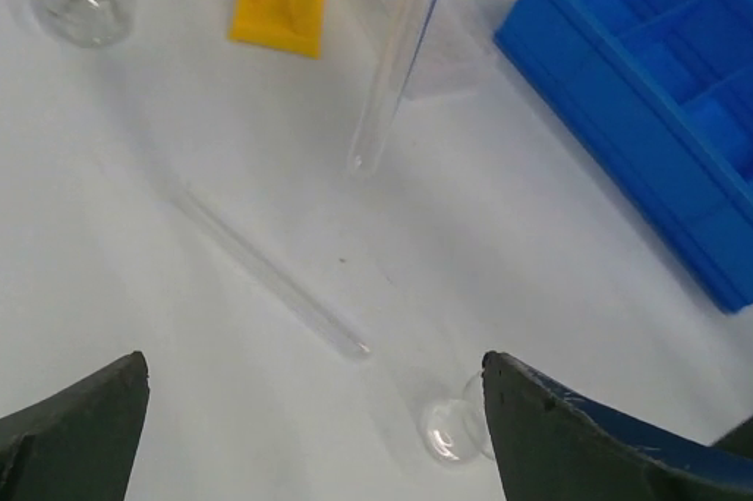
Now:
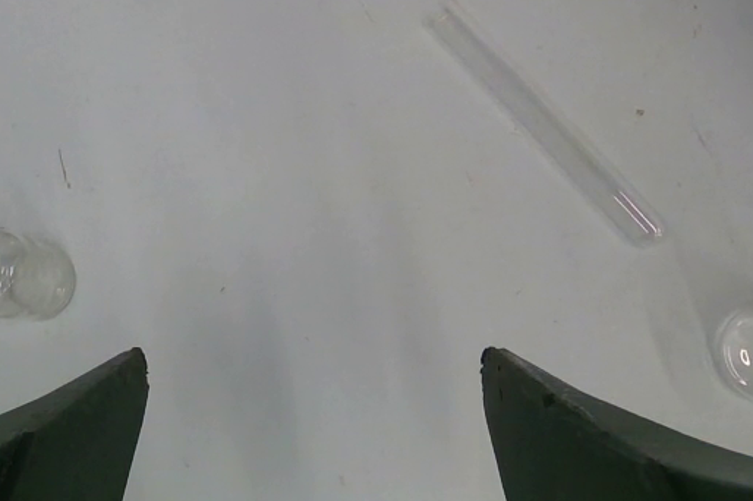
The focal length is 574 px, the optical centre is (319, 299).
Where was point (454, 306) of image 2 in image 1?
[217, 432]
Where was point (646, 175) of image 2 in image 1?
[353, 306]
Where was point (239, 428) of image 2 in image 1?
out of view
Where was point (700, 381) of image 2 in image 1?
[417, 460]
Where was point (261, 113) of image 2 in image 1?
[26, 282]
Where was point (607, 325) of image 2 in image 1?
[342, 428]
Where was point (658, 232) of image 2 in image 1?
[367, 348]
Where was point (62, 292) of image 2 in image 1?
out of view
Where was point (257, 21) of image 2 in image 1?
[17, 203]
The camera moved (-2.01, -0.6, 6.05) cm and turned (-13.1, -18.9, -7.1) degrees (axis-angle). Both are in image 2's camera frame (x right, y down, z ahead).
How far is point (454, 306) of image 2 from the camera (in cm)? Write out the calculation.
Same point in image 1: (217, 432)
Lens distortion: small
Without the rotation = (217, 432) rotated by (13.1, 18.9, 7.1) degrees = (401, 296)
Disparity in x = 401 - 454 = -53 px
Pixels from centre = 401 - 319 = 82 px
Depth = (focal length * move right - pixels from centre * move ahead) / disparity = (574 * (-2.01) - 82 * 6.05) / (-53) = (-1153.74 - 496.1) / (-53) = -1649.84 / (-53) = 31.1 cm
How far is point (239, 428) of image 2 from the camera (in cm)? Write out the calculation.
Same point in image 1: out of view, so can't triangulate
Depth by eye ~ 31.3 cm
